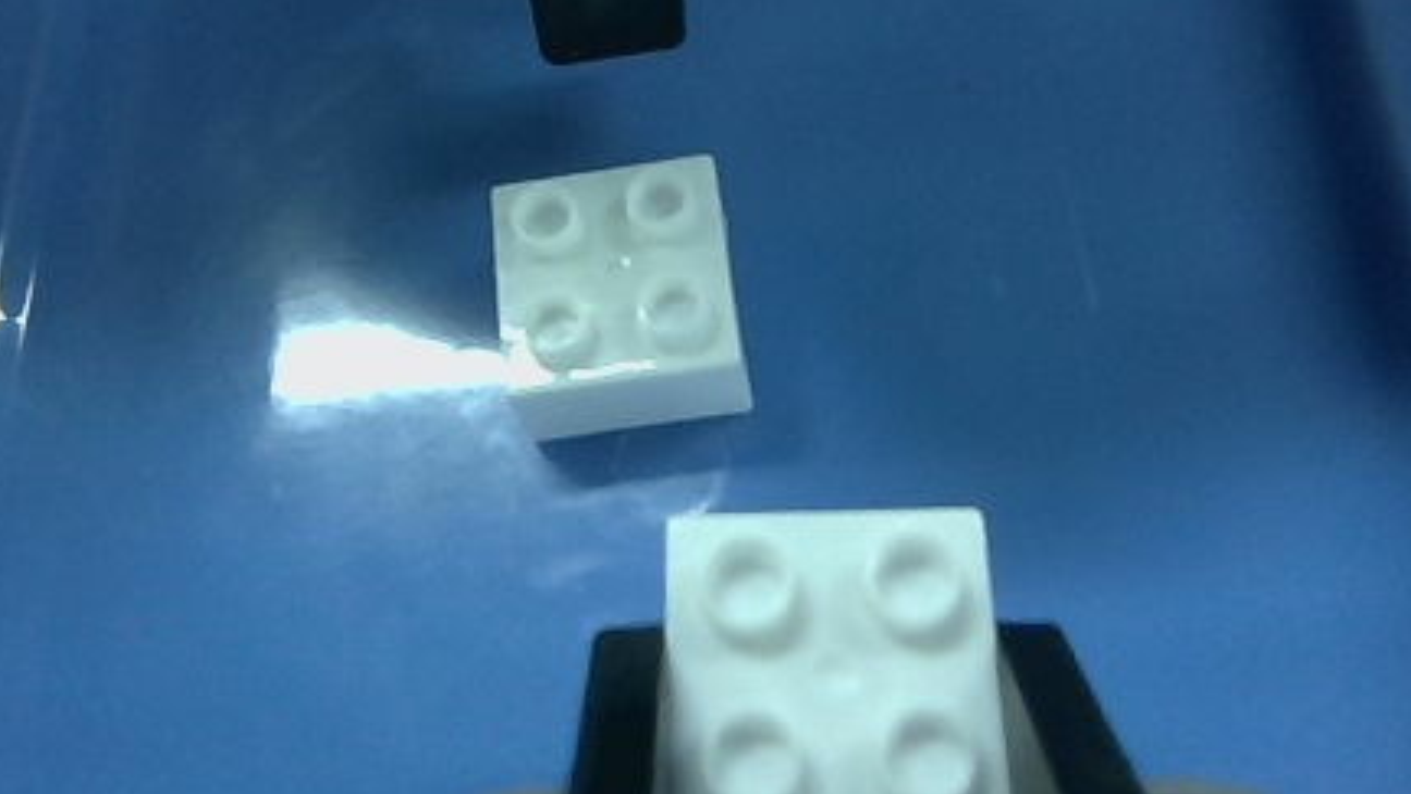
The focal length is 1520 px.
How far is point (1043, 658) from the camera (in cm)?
14.8
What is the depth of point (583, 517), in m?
0.21
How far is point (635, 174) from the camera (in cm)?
21.4
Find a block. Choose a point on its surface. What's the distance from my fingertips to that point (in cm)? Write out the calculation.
Where the fingertips would meet: pixel (827, 720), depth ~ 16.0 cm
Block: pixel (618, 305), depth ~ 20.5 cm
Forward = object depth - fingertip depth = 20.5 - 16.0 = 4.5 cm
Right of the fingertips ~ -2.5 cm
Down from the fingertips ~ -4.0 cm
Total distance = sqrt(forward**2 + right**2 + down**2) = sqrt(4.5**2 + (-2.5)**2 + (-4.0)**2) = 6.5 cm
